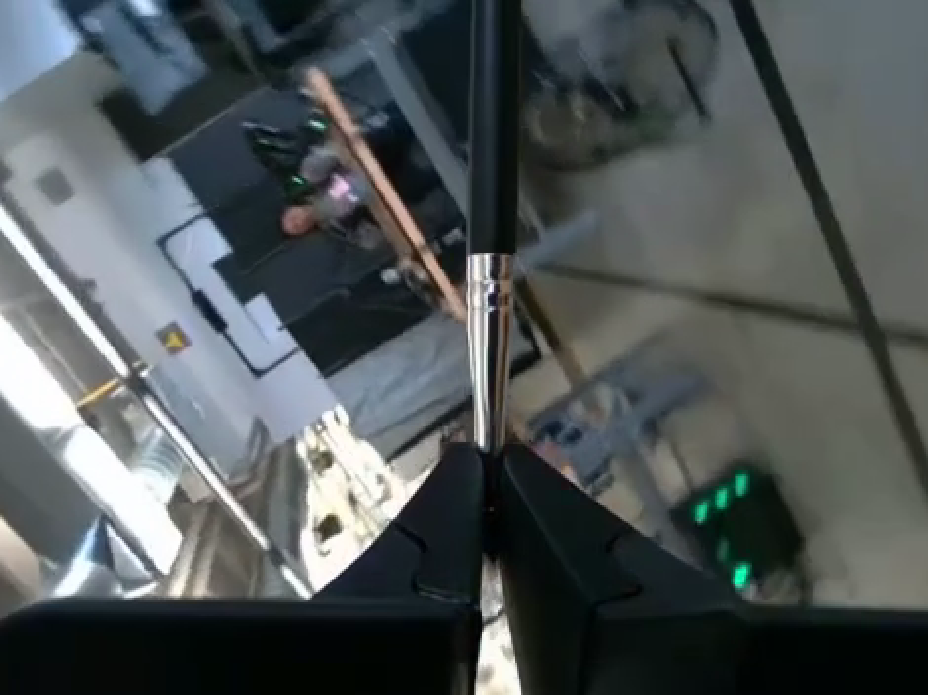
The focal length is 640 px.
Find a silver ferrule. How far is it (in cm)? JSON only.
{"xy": [490, 293], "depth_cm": 9.8}
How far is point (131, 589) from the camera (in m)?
2.92
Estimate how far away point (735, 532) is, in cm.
306.5
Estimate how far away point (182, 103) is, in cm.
302.6
